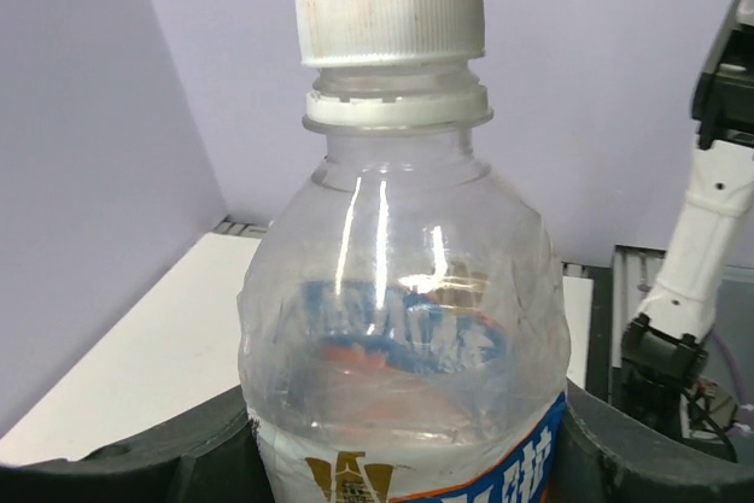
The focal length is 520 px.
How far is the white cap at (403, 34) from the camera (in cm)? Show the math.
Physical size ≈ 2.8 cm
Endpoints: (299, 34), (484, 34)
Size in the image = 484 - 299 = 185 px
Depth = focal length × physical size / size in the image = 520 × 2.8 / 185 = 7.9 cm
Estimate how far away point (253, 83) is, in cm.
84.1
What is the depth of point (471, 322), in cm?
8.1
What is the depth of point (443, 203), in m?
0.082
